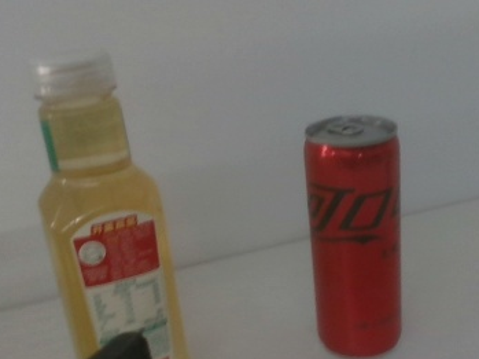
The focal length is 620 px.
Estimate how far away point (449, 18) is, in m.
0.56
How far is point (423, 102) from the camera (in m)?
0.58
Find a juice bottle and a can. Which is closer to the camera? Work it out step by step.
Juice bottle: at (106, 229), depth ≈ 31.8 cm
Can: at (353, 235), depth ≈ 35.8 cm
Depths: 31.8 < 35.8
Closer: juice bottle
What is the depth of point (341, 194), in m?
0.35
